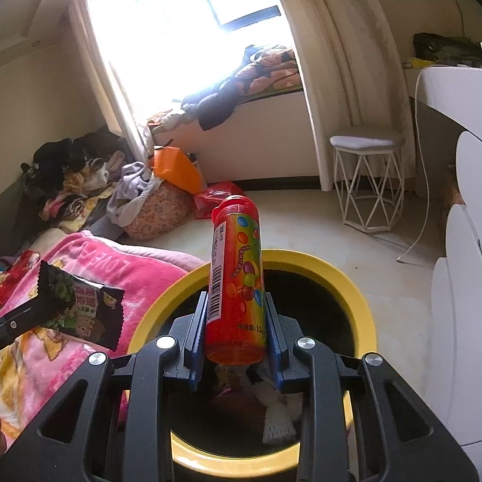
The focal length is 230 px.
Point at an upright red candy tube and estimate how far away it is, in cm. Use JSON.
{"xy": [237, 274], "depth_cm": 10.0}
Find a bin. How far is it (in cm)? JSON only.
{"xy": [356, 293], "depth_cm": 20.1}
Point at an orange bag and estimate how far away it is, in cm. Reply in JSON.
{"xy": [178, 170], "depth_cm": 149.9}
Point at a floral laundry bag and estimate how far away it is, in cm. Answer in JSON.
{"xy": [156, 211], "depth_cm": 149.7}
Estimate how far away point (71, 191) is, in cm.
145.2
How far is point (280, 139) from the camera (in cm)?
129.5
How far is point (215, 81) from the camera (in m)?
1.223
